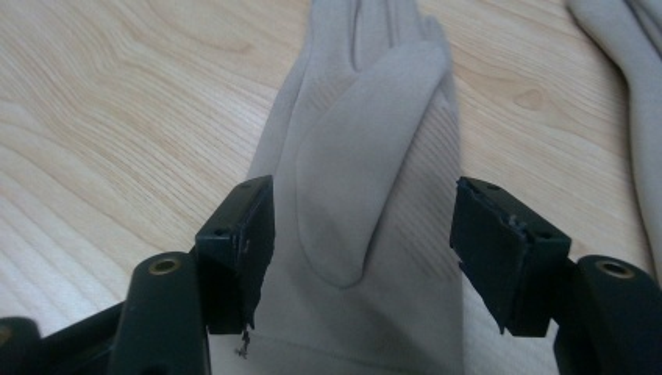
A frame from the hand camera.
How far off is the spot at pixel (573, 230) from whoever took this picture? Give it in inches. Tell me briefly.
Looks like 5.2 inches.
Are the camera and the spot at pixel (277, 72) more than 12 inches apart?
No.
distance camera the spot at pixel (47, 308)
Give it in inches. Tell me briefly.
Roughly 4.7 inches from the viewpoint.
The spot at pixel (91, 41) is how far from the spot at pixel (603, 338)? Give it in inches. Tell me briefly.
Around 9.2 inches, point to point.
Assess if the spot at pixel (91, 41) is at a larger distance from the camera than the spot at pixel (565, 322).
Yes.
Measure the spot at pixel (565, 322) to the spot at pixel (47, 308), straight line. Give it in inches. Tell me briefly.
Best guess: 6.2 inches.
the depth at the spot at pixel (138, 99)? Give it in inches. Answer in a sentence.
It's about 6.4 inches away.
